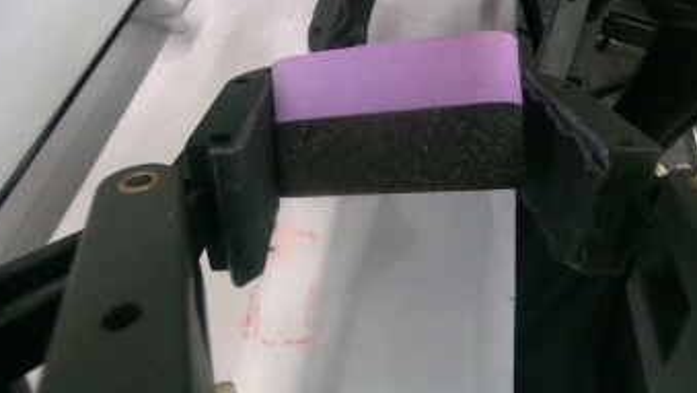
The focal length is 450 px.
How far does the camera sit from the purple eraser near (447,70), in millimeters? 98
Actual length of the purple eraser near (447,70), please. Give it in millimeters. 55
